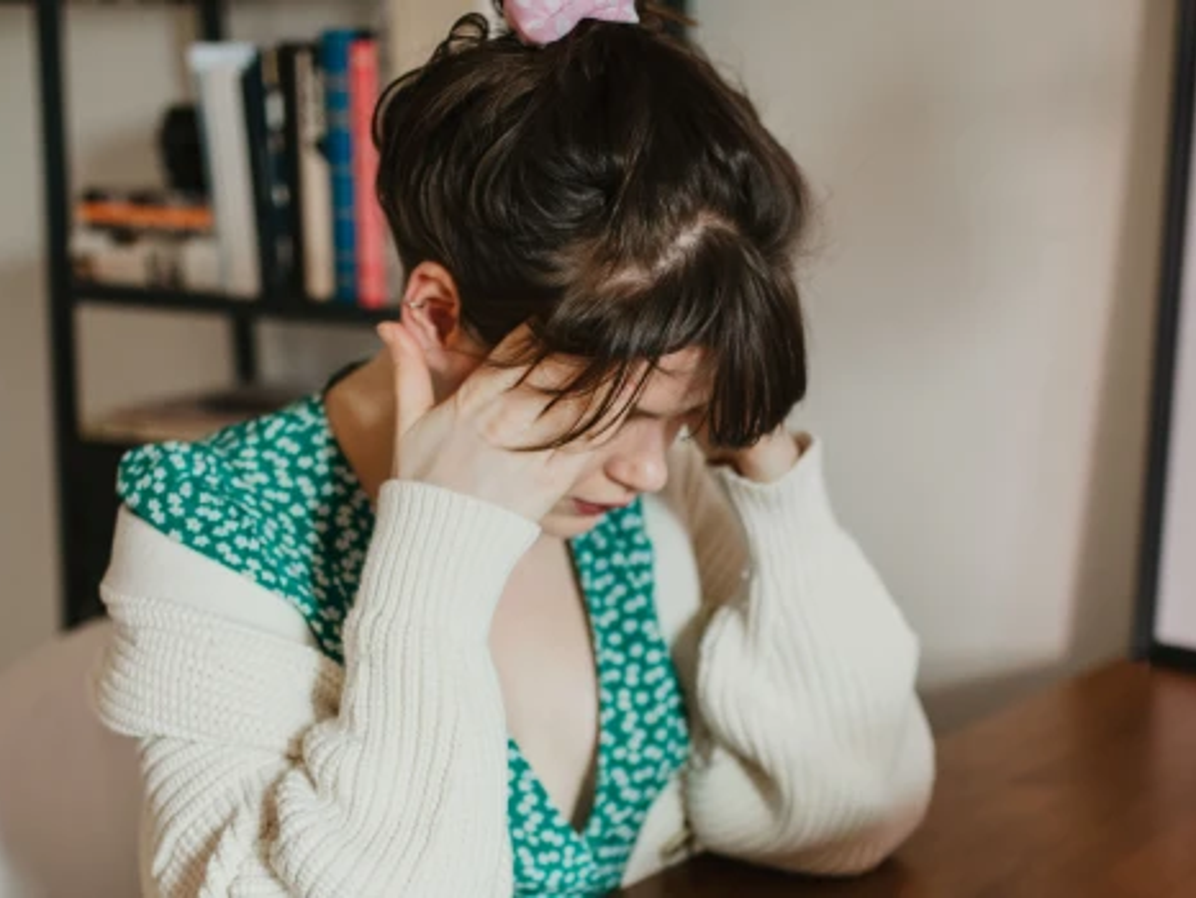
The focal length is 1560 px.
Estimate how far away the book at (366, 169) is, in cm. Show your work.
Edge pixels: (359, 38), (375, 309)
Real span ≈ 24.0 cm
Span in pixels = √((375 − 359)² + (309 − 38)²) = 271 px
Depth = focal length × real span / span in pixels = 1560 × 24.0 / 271 = 138.2 cm
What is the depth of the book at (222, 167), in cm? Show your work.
Edge pixels: (224, 41), (229, 295)
Real span ≈ 23.5 cm
Span in pixels = √((229 − 224)² + (295 − 41)²) = 254 px
Depth = focal length × real span / span in pixels = 1560 × 23.5 / 254 = 144.3 cm
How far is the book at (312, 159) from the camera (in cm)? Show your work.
Edge pixels: (300, 48), (321, 300)
Real span ≈ 22.9 cm
Span in pixels = √((321 − 300)² + (300 − 48)²) = 253 px
Depth = focal length × real span / span in pixels = 1560 × 22.9 / 253 = 141.2 cm
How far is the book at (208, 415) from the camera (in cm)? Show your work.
Edge pixels: (84, 437), (307, 393)
Real span ≈ 23.1 cm
Span in pixels = √((307 − 84)² + (437 − 393)²) = 227 px
Depth = focal length × real span / span in pixels = 1560 × 23.1 / 227 = 158.7 cm
